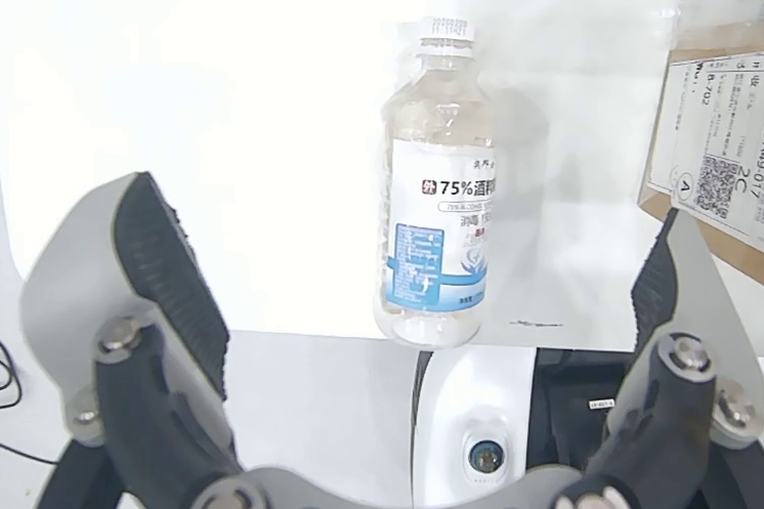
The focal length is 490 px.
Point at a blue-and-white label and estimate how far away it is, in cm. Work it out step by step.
Location: (439, 209)
Opposite edges: (434, 312), (445, 145)
Size in the image = √((445 - 434)² + (312 - 145)²) = 167 px
Physical size ≈ 8.8 cm
Distance from the camera = focal length · physical size / size in the image = 490 · 8.8 / 167 = 25.8 cm
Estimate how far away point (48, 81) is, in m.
0.295
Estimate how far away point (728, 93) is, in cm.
22.5
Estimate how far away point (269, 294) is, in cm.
33.4
